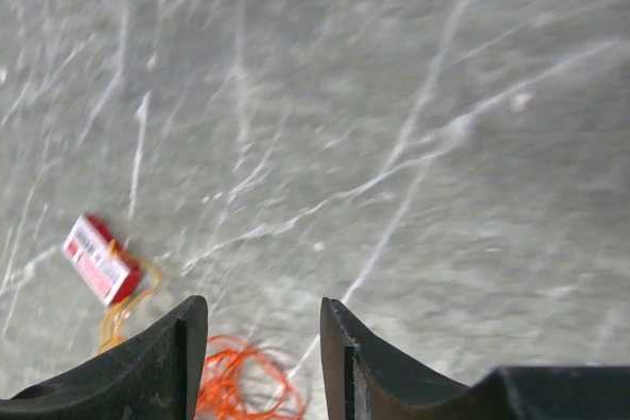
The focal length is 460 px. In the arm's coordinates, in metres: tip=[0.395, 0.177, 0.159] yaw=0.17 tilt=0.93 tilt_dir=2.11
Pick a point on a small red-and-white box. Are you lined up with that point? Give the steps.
Small red-and-white box: at (108, 272)
Spot straight below the gripper: (378, 274)
Error right in the image ≈ -0.208 m
Error up in the image ≈ -0.004 m
Image right, in the arm's axes = (cos(yaw), sin(yaw)) = (cos(0.17), sin(0.17)) = (0.986, 0.169)
Image up, in the arm's axes = (-sin(yaw), cos(yaw)) = (-0.169, 0.986)
Move = error right * image right + error up * image up = -0.208 * (0.986, 0.169) + (-0.004) * (-0.169, 0.986) = (-0.204, -0.039) m
Goal = tip + move = (0.395, 0.177) + (-0.204, -0.039) = (0.191, 0.138) m
Length of the move = sqrt((-0.204)^2 + (-0.039)^2) = 0.208 m
Lined up (within 0.02 m)? 0.208 >= 0.02, so no
